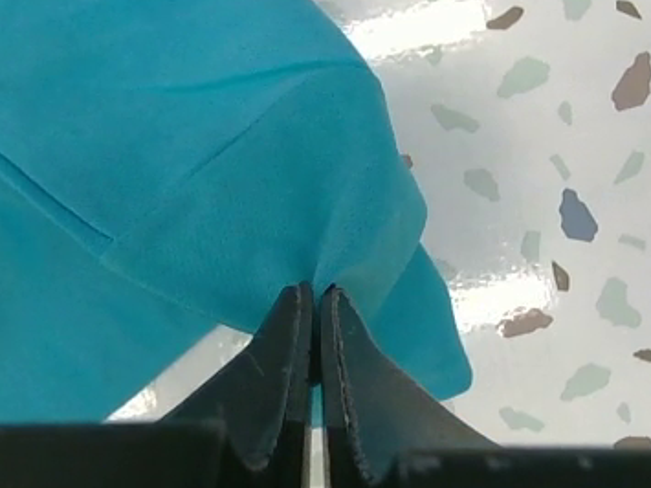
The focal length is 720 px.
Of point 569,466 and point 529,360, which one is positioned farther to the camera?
point 529,360

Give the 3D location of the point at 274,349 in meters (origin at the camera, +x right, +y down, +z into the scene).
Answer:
(-0.008, 0.015, 0.106)

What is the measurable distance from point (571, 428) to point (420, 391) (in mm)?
220

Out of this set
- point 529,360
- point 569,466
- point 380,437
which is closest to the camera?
point 569,466

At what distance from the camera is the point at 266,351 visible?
0.348 ft

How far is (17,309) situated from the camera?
0.26m

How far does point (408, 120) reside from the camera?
261 millimetres

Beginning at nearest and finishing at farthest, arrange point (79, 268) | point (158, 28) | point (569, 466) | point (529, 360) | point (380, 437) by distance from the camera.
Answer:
point (569, 466), point (380, 437), point (158, 28), point (79, 268), point (529, 360)

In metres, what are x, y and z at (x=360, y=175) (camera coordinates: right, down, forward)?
(0.008, -0.016, 0.167)

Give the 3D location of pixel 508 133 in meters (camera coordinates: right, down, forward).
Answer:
(0.067, -0.041, 0.263)

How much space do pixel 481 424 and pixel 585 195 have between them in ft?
0.32

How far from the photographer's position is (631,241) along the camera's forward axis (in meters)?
0.27

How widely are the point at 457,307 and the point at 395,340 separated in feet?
0.23

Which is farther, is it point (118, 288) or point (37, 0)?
point (118, 288)

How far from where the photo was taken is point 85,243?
0.23m

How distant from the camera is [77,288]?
258 millimetres

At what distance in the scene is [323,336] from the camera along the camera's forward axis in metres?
0.12

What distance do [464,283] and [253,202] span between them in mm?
122

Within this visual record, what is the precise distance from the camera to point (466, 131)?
10.33 inches

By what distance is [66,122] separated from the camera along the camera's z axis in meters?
0.23

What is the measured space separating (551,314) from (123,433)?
26.1cm

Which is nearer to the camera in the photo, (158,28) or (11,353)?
(158,28)

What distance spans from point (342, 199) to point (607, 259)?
0.15 meters
